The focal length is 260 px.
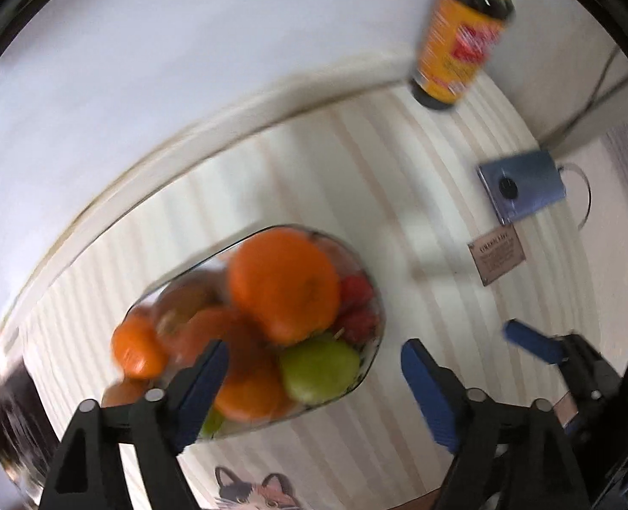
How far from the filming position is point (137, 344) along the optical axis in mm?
187

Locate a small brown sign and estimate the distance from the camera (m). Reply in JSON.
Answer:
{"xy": [498, 255], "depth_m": 0.234}

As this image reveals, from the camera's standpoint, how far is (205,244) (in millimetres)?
249

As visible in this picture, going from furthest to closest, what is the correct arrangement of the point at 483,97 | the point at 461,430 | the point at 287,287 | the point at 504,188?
1. the point at 483,97
2. the point at 504,188
3. the point at 287,287
4. the point at 461,430

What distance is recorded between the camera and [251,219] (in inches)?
9.81

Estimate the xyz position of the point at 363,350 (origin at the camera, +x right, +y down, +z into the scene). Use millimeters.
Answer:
(42, 79, 207)

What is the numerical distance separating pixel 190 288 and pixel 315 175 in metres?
0.157

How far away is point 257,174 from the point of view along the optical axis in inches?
9.98

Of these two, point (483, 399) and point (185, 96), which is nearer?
point (483, 399)

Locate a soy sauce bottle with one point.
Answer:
[460,44]

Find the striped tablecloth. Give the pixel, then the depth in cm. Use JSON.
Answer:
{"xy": [311, 180], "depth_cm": 25.0}

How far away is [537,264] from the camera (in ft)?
0.754

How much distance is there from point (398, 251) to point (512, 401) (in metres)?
0.244

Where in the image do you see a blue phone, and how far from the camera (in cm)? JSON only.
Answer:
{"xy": [522, 187], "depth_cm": 23.4}

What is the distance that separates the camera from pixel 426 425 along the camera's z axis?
218 mm

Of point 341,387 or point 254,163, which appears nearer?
point 341,387

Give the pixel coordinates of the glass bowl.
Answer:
(374, 343)

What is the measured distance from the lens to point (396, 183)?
246 millimetres

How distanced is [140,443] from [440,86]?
0.333 metres

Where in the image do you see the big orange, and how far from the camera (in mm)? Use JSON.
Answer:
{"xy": [284, 285], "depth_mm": 161}

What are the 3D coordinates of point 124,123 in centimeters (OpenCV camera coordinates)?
(-16.0, -11.5, 15.9)

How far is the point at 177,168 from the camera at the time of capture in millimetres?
245

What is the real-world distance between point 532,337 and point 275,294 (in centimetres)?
18.8
